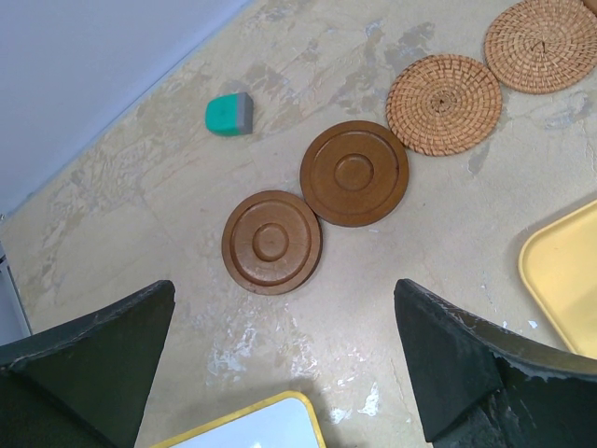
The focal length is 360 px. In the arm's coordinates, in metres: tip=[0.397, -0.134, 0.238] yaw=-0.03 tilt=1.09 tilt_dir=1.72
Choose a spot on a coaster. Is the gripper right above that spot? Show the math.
Coaster: pixel (355, 165)
Spot straight below the gripper: (363, 303)
Error right in the image ≈ -0.001 m
Error up in the image ≈ 0.136 m
Image right, in the arm's axes = (cos(yaw), sin(yaw)) = (cos(-0.03), sin(-0.03)) = (1.000, -0.030)
Image up, in the arm's axes = (-sin(yaw), cos(yaw)) = (0.030, 1.000)
Move = error right * image right + error up * image up = -0.001 * (1.000, -0.030) + 0.136 * (0.030, 1.000) = (0.003, 0.136) m
Target = tip + move = (0.397, -0.134) + (0.003, 0.136) = (0.400, 0.002) m
Distance to move = sqrt(0.003^2 + 0.136^2) = 0.136 m
Lined up (within 0.02 m)? 0.136 >= 0.02, so no
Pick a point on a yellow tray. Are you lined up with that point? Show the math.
Yellow tray: pixel (558, 257)
Spot straight below the gripper: (363, 303)
Error right in the image ≈ 0.167 m
Error up in the image ≈ 0.036 m
Image right, in the arm's axes = (cos(yaw), sin(yaw)) = (cos(-0.03), sin(-0.03)) = (1.000, -0.030)
Image up, in the arm's axes = (-sin(yaw), cos(yaw)) = (0.030, 1.000)
Move = error right * image right + error up * image up = 0.167 * (1.000, -0.030) + 0.036 * (0.030, 1.000) = (0.168, 0.031) m
Target = tip + move = (0.397, -0.134) + (0.168, 0.031) = (0.565, -0.103) m
Distance to move = sqrt(0.168^2 + 0.031^2) = 0.171 m
Lined up (within 0.02 m)? 0.171 >= 0.02, so no
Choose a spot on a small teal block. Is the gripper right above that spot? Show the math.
Small teal block: pixel (229, 114)
Spot straight below the gripper: (363, 303)
Error right in the image ≈ -0.138 m
Error up in the image ≈ 0.207 m
Image right, in the arm's axes = (cos(yaw), sin(yaw)) = (cos(-0.03), sin(-0.03)) = (1.000, -0.030)
Image up, in the arm's axes = (-sin(yaw), cos(yaw)) = (0.030, 1.000)
Move = error right * image right + error up * image up = -0.138 * (1.000, -0.030) + 0.207 * (0.030, 1.000) = (-0.132, 0.211) m
Target = tip + move = (0.397, -0.134) + (-0.132, 0.211) = (0.265, 0.077) m
Distance to move = sqrt((-0.132)^2 + 0.211^2) = 0.249 m
Lined up (within 0.02 m)? 0.249 >= 0.02, so no
